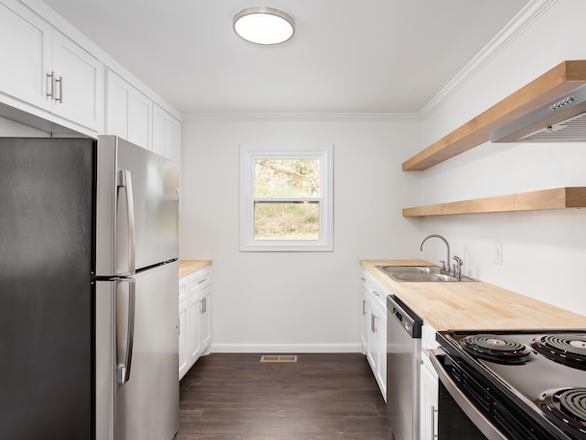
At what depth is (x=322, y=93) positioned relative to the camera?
10.1 ft

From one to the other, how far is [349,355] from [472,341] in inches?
98.6

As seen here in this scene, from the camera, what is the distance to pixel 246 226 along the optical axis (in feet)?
12.1

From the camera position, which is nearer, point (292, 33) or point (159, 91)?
point (292, 33)

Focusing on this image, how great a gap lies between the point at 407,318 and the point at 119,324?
4.41 feet

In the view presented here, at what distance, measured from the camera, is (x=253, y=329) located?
3.70 meters

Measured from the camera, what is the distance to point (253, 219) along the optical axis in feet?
12.2

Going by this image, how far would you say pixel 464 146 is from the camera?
8.29ft

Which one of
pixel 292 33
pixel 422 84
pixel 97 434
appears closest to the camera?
pixel 97 434

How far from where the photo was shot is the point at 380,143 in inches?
145

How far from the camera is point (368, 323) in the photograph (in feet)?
10.4

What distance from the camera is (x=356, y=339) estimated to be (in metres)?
3.67

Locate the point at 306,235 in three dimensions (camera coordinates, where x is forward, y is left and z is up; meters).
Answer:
(3.75, -0.14, -0.16)

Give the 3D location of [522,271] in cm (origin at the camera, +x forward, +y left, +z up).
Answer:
(203, -130, -29)

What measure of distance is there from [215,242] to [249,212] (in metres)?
0.47

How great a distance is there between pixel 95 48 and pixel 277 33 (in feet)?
3.79

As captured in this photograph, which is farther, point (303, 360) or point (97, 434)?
point (303, 360)

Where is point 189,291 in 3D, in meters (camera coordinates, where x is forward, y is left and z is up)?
(2.99, 0.87, -0.59)

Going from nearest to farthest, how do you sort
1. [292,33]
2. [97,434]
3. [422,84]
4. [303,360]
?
[97,434] < [292,33] < [422,84] < [303,360]

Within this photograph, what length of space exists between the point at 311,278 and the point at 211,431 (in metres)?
1.74

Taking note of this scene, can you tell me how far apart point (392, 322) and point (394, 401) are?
1.48 ft

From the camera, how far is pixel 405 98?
10.5 ft
